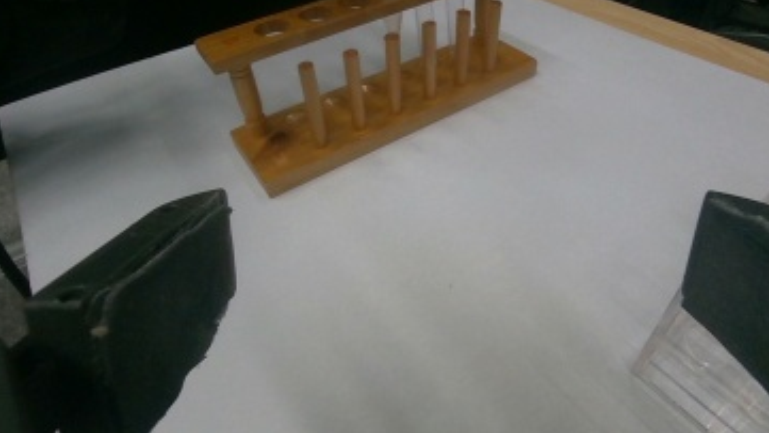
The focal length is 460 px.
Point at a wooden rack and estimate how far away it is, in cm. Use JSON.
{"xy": [297, 143], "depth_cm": 31.5}
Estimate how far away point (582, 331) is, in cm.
22.0
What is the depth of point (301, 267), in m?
0.26
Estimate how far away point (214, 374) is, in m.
0.21
